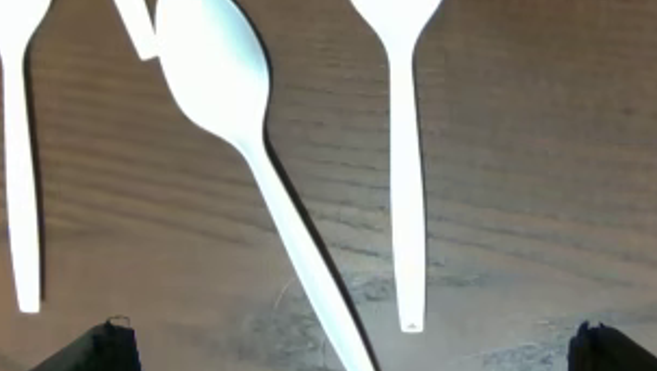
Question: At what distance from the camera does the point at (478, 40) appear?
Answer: about 237 mm

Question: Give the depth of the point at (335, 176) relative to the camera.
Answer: about 256 mm

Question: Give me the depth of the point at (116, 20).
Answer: about 257 mm

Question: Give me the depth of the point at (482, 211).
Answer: about 250 mm

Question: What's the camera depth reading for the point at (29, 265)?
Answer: about 284 mm

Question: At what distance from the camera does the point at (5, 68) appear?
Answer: about 268 mm

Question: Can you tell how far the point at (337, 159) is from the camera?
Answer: about 255 mm

